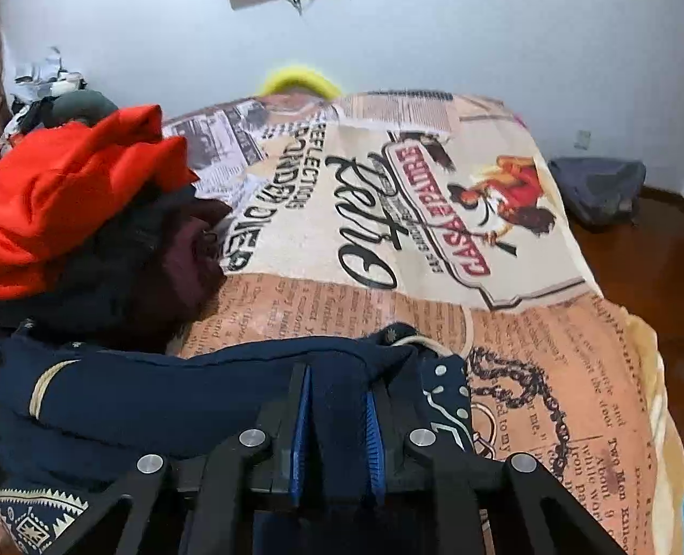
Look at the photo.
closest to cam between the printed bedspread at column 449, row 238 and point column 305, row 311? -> point column 305, row 311
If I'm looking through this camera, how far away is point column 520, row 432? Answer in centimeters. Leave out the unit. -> 17.1
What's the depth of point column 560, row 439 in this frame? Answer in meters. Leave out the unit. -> 0.151
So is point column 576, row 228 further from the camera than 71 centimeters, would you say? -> Yes
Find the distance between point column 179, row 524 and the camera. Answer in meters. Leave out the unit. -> 0.054
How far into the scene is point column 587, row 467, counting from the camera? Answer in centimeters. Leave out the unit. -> 12.9
